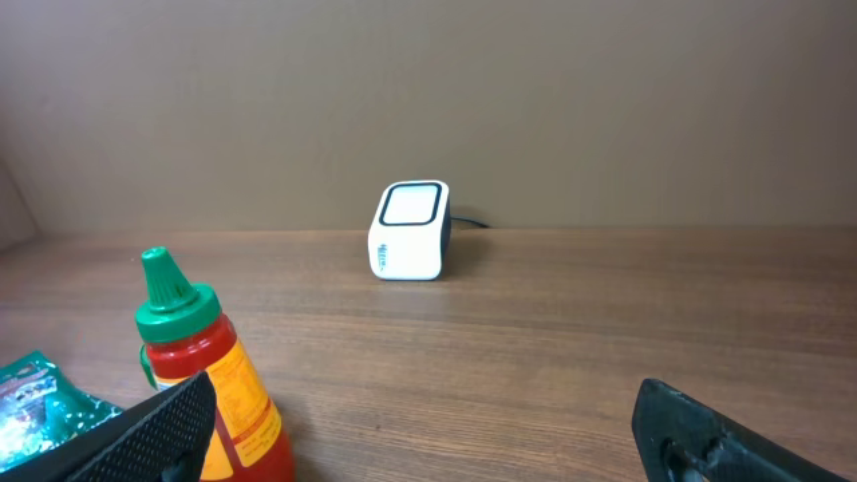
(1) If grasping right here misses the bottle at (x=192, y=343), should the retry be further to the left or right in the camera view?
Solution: Left.
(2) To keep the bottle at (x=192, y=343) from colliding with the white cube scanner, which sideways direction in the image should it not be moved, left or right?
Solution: Right.
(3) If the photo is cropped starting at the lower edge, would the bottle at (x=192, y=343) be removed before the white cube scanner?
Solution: Yes.
